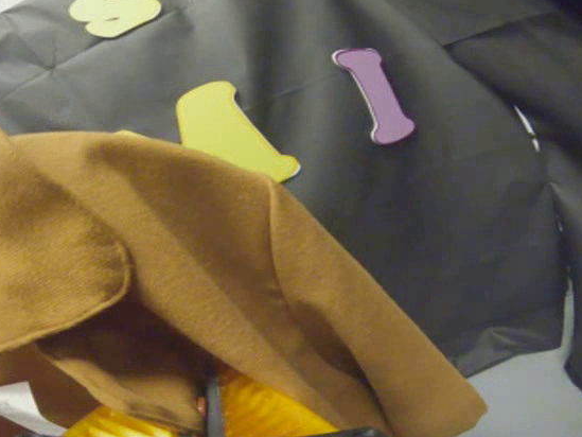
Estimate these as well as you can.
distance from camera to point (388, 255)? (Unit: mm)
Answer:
The depth is 867 mm.
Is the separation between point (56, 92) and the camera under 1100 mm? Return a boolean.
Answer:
True
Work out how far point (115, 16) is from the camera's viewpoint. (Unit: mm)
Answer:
Looks like 647 mm.
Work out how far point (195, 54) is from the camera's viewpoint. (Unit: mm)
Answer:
Estimated at 689 mm.
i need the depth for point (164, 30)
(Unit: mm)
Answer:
667 mm or so.
